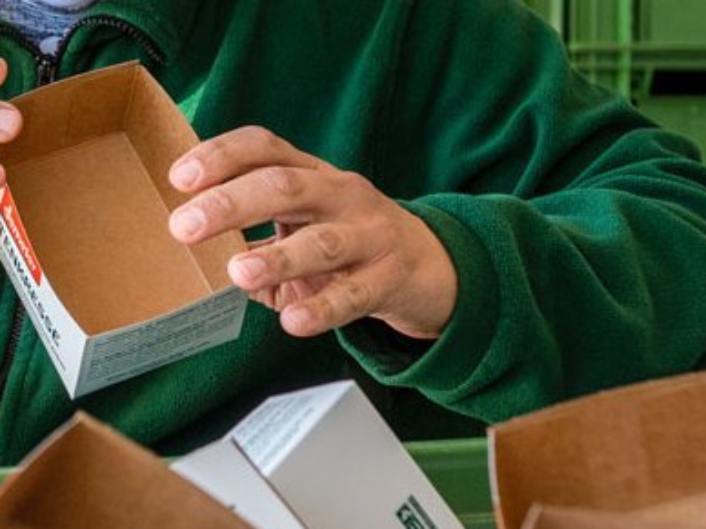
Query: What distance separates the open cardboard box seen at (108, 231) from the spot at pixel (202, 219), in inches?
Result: 5.3in.
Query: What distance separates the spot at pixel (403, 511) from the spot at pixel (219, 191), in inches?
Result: 7.8in.
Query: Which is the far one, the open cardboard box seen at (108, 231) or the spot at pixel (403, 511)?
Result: The open cardboard box seen at (108, 231).
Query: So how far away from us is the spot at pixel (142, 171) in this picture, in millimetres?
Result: 1269mm.
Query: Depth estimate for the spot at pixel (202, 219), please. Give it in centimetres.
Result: 113.4cm.
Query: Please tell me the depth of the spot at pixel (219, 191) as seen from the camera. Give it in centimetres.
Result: 114.4cm.
